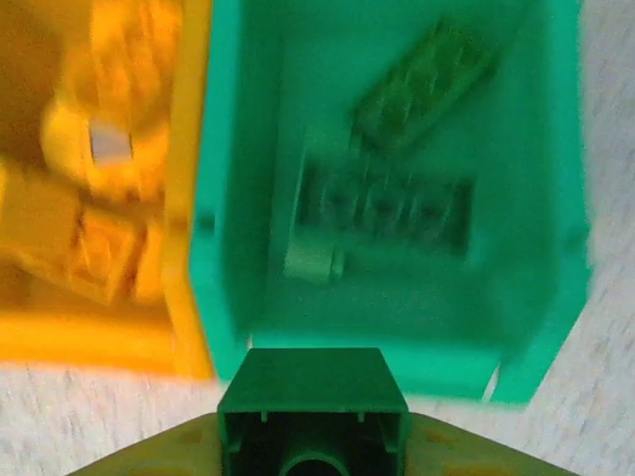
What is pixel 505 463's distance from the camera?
0.224ft

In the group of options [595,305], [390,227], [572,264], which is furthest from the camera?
[595,305]

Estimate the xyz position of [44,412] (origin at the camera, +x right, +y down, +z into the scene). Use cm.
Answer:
(-13.5, 8.6, 22.6)

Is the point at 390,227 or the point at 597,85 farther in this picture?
the point at 597,85

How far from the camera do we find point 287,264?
0.193 meters

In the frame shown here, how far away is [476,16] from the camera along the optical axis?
0.209m

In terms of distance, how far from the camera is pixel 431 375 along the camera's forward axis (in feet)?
0.574

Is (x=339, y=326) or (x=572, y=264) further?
(x=339, y=326)

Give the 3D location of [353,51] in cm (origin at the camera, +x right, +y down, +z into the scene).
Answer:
(1.7, -8.9, 23.3)

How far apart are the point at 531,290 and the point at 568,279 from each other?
0.021 metres

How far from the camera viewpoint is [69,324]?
185 millimetres

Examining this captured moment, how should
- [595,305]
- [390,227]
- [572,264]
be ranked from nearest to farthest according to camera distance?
1. [572,264]
2. [390,227]
3. [595,305]

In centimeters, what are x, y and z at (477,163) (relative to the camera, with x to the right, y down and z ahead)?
(7.4, -3.4, 22.3)

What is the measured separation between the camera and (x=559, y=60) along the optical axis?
0.500ft

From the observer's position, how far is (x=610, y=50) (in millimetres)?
233

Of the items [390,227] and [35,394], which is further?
[35,394]

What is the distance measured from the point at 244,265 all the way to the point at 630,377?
0.174 meters

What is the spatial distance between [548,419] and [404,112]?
0.149 metres

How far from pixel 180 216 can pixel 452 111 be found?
0.458 feet

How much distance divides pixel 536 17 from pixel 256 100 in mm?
102

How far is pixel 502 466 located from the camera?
0.223 feet

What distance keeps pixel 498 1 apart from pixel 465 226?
0.323 feet

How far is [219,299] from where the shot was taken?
5.99 inches
